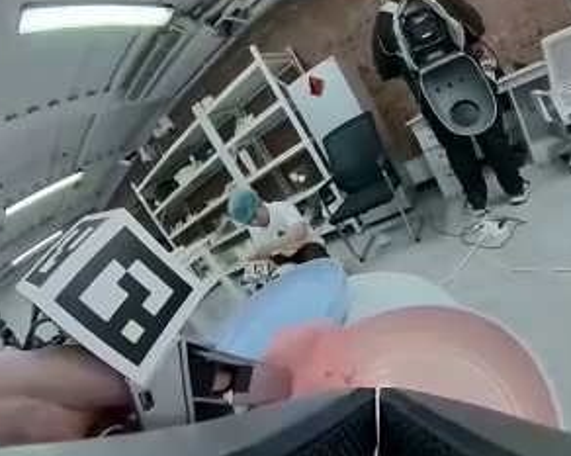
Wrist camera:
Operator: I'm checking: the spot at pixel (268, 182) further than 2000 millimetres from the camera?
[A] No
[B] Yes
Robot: B
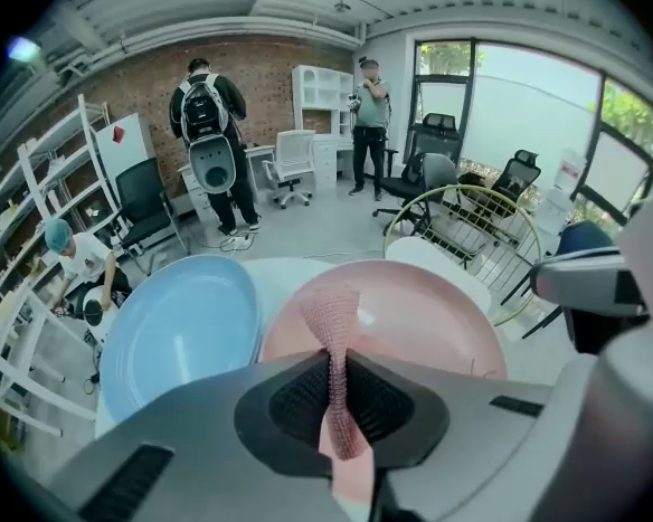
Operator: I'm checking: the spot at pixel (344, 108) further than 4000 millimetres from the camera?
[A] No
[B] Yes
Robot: A
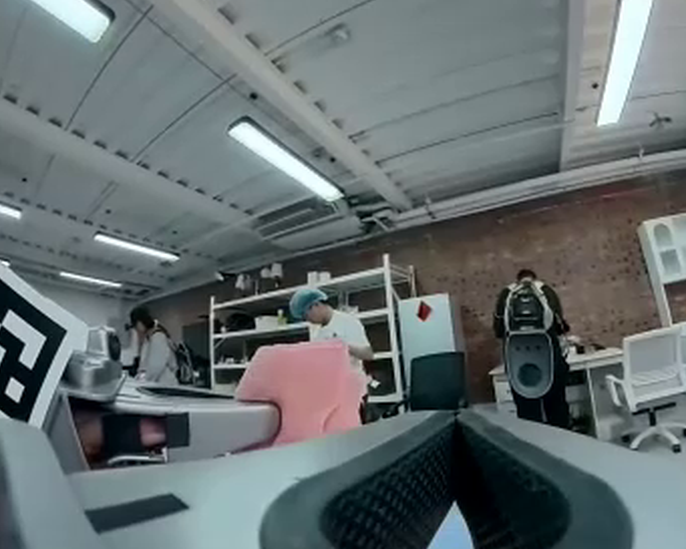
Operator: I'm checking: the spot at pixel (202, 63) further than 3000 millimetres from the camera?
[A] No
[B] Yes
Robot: A
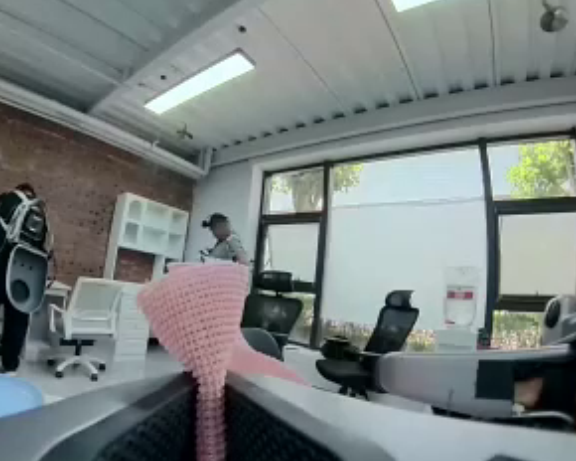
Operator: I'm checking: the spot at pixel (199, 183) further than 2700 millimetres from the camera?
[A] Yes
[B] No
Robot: A
